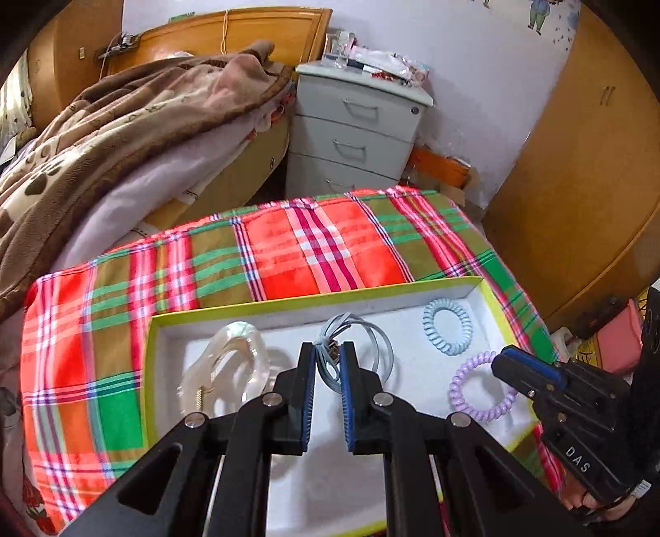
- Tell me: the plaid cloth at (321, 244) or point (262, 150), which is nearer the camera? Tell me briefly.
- The plaid cloth at (321, 244), I think.
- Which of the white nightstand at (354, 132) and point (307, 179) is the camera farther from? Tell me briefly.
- Farther: point (307, 179)
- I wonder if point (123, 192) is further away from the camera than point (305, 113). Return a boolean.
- false
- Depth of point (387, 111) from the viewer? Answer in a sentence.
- It's about 59.4 cm away.
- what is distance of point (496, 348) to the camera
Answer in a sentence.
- I'd estimate 19.3 cm.
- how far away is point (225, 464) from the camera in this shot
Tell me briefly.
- About 4.9 cm.
